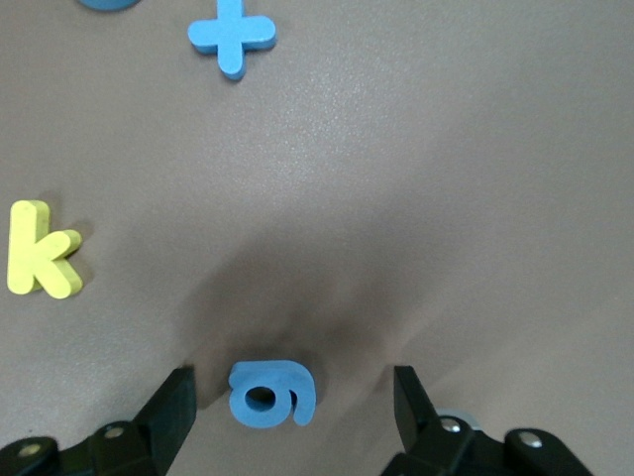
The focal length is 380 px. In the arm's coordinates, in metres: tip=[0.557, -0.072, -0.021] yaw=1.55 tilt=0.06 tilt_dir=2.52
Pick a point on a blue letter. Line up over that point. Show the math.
Blue letter: pixel (272, 394)
Spot straight below the gripper: (293, 379)
Error right in the picture: about -0.008 m
Error up in the picture: about 0.000 m
Picture right, in the arm's axes = (cos(yaw), sin(yaw)) = (cos(1.55), sin(1.55)) = (0.021, 1.000)
Picture up, in the arm's axes = (-sin(yaw), cos(yaw)) = (-1.000, 0.021)
Move = error right * picture right + error up * picture up = -0.008 * (0.021, 1.000) + 0.000 * (-1.000, 0.021) = (0.000, -0.008) m
Goal = tip + move = (0.557, -0.072) + (0.000, -0.008) = (0.557, -0.080) m
Distance to move = sqrt(0.000^2 + (-0.008)^2) = 0.008 m
Lined up before moving (within 0.02 m)? 0.008 < 0.02, so yes
